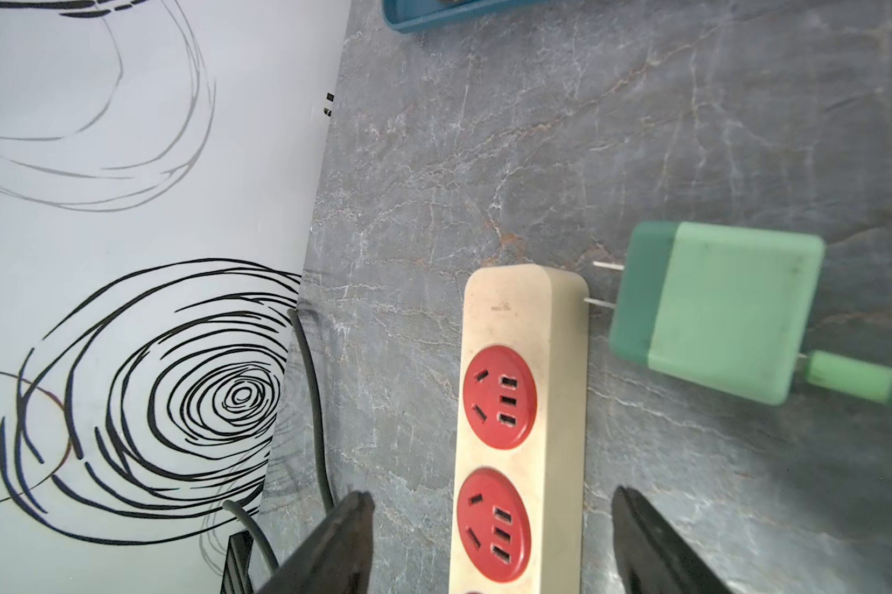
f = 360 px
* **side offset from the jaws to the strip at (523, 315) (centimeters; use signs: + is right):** 1.0
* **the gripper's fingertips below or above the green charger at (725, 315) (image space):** below
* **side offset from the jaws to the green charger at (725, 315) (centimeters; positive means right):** 6.0
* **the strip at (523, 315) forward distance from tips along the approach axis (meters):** 0.056
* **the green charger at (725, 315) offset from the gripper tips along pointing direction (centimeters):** 2.1
